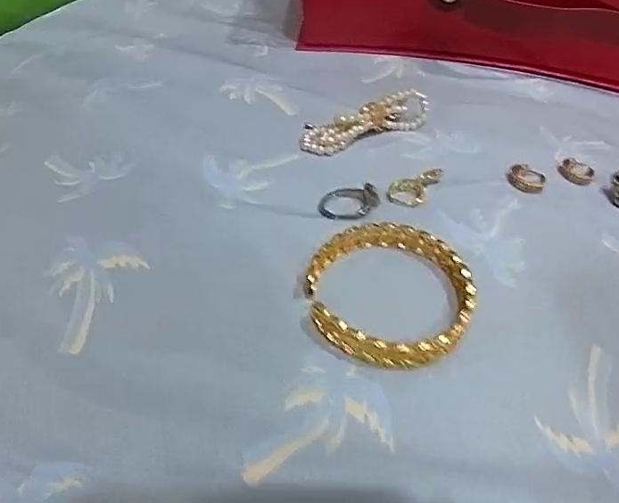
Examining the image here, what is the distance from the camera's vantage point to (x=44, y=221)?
0.221 metres

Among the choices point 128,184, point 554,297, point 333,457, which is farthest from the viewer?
point 128,184

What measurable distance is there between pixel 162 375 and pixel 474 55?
1.000ft

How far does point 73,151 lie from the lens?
0.872ft

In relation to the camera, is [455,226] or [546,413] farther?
[455,226]

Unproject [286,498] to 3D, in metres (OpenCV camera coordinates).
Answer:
(-0.005, 0.063, 0.130)

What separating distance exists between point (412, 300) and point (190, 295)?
7.6 cm

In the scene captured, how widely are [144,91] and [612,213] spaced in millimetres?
264

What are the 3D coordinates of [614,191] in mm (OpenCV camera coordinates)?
(147, -36, 238)

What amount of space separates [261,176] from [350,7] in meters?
0.172

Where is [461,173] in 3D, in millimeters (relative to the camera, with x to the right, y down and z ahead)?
(69, -38, 245)

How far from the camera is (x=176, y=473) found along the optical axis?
135 mm

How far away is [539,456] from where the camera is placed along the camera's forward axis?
0.140 meters

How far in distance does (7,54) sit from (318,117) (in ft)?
0.996

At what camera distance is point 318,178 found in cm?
23.8

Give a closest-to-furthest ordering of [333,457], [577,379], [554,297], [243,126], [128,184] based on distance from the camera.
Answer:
[333,457] < [577,379] < [554,297] < [128,184] < [243,126]

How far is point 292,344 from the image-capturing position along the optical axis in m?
0.169

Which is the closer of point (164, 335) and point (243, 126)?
point (164, 335)

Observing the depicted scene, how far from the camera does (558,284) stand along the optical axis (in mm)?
193

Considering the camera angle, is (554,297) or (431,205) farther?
(431,205)

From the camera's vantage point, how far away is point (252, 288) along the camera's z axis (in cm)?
18.7

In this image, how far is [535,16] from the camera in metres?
0.302

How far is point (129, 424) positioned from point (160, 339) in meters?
0.033
